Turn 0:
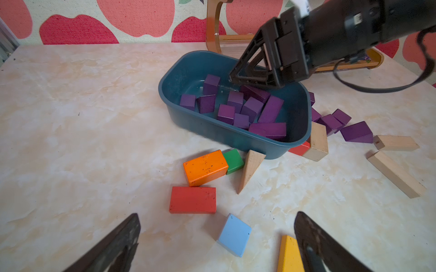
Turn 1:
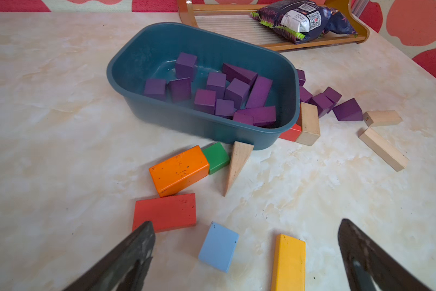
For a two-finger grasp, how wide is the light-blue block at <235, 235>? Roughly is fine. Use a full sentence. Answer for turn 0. A grasp on the light-blue block at <235, 235> requires a jaw opening of about 30 mm.
